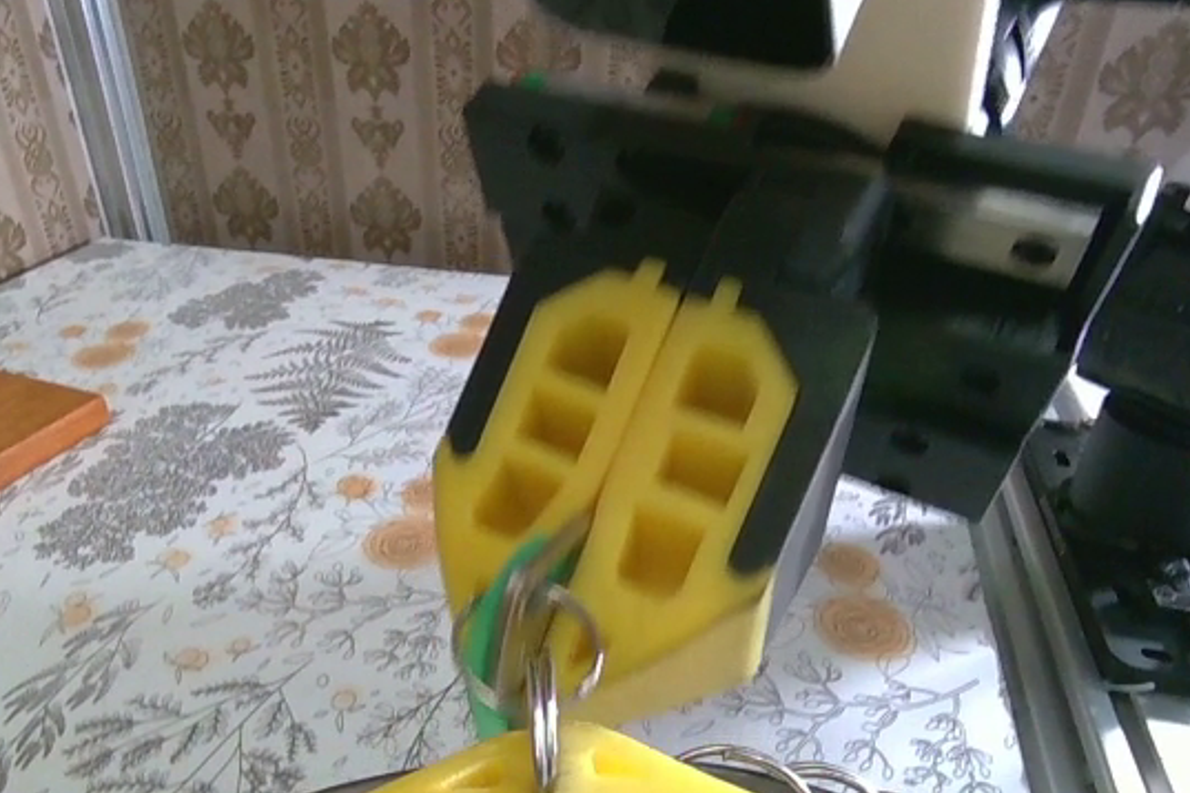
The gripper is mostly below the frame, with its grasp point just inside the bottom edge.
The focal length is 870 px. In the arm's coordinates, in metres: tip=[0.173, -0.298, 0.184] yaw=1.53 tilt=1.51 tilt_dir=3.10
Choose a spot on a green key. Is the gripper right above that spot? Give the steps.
Green key: at (481, 636)
Where the gripper would land: below the picture
Gap right in the picture ≈ -0.008 m
Gap up in the picture ≈ 0.021 m
Picture right, in the arm's axes = (cos(yaw), sin(yaw)) = (cos(1.53), sin(1.53)) = (0.041, 0.999)
Picture up, in the arm's axes = (-sin(yaw), cos(yaw)) = (-0.999, 0.041)
Move = gap right × picture right + gap up × picture up = -0.008 × (0.041, 0.999) + 0.021 × (-0.999, 0.041) = (-0.021, -0.007) m
Target = tip + move = (0.173, -0.298) + (-0.021, -0.007) = (0.152, -0.305) m
Distance to move = √((-0.021)² + (-0.007)²) = 0.022 m
Lined up (within 0.02 m)? 0.022 ≥ 0.02, so no
